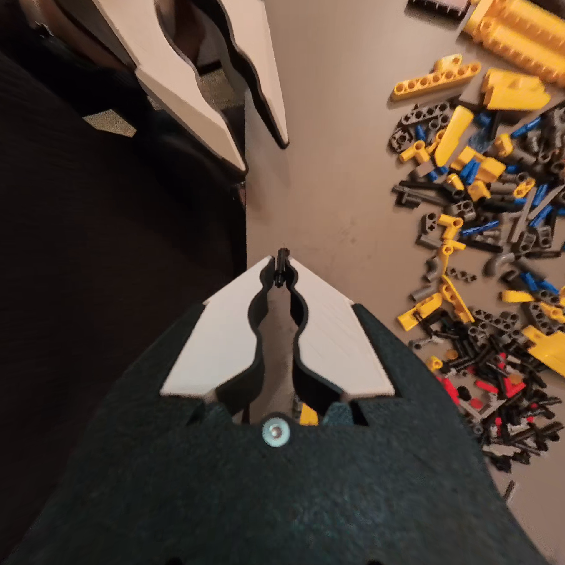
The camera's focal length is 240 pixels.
Based on this photo, what's the distance between pixel 378,56 and pixel 392,174? Give it in cm. Answer: 8.3
hey which is further back, pixel 392,174 or pixel 32,174 Answer: pixel 392,174
what depth is pixel 121,315 at
Give it in cm. Answer: 16.7
From where this photo was taken, how far away is pixel 368,288? Give it in cm. Answer: 19.7
